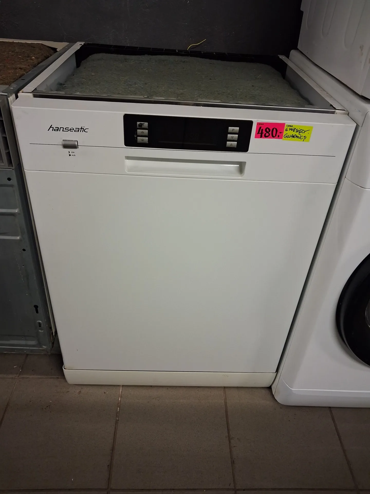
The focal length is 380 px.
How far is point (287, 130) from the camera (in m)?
0.684
